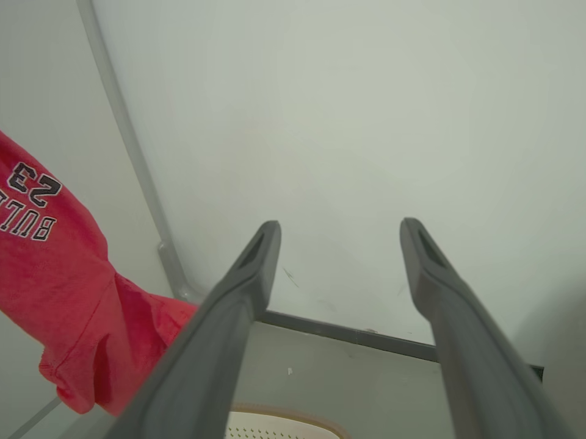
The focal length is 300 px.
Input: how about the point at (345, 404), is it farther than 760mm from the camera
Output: no
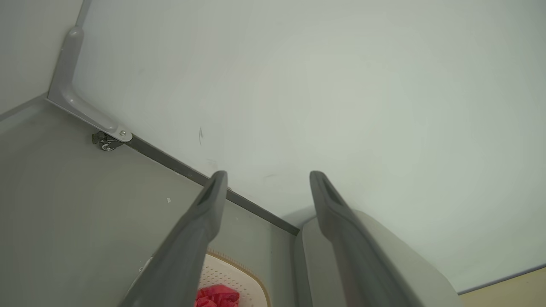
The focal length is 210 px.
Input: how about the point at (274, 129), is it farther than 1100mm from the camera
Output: no
